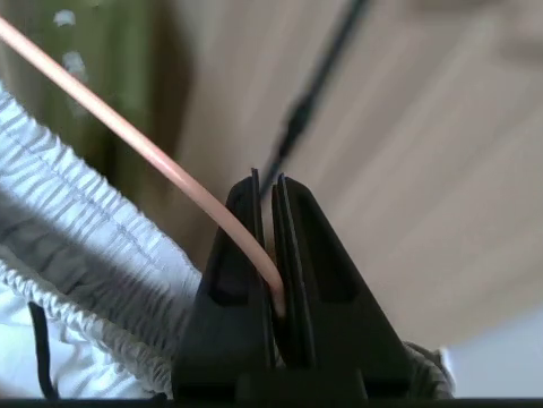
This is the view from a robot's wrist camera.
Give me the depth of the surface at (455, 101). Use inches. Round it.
27 in
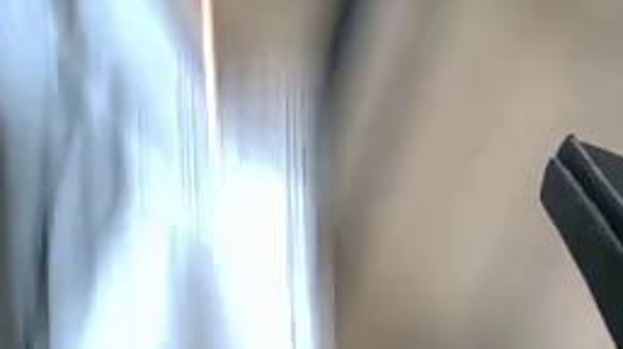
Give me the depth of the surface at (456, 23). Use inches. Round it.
20 in
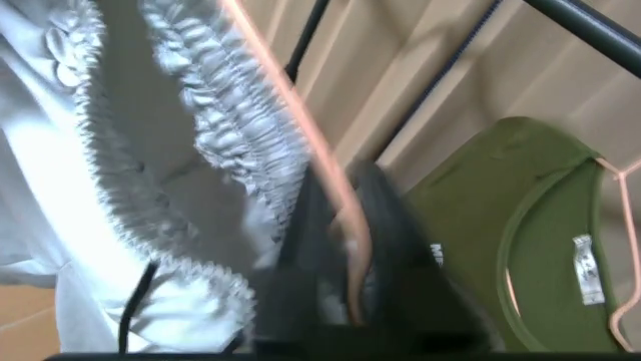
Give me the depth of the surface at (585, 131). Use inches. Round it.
17 in
